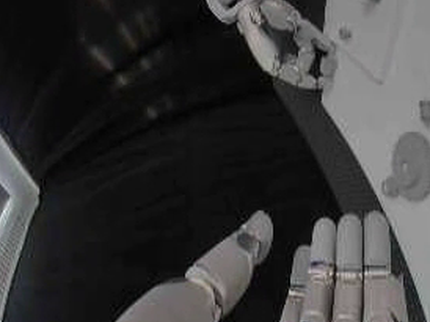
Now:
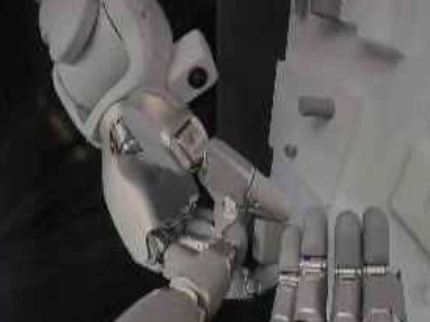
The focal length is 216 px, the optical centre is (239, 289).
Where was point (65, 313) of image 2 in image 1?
[119, 224]
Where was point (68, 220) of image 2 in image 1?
[118, 142]
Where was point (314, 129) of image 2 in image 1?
[365, 14]
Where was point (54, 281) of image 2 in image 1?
[107, 198]
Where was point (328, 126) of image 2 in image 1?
[377, 11]
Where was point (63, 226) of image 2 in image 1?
[114, 148]
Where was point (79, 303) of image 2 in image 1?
[133, 214]
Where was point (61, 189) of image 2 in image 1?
[111, 112]
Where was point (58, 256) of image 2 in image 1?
[111, 175]
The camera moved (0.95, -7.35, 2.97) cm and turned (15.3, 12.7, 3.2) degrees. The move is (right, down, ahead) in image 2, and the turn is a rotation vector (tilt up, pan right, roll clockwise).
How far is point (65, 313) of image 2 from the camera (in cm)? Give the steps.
Match in image 1: (119, 224)
Lens distortion: too large to triangulate
Depth ≈ 86.5 cm
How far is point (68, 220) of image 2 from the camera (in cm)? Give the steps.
Match in image 1: (118, 142)
Lens distortion: too large to triangulate
Depth ≈ 124.4 cm
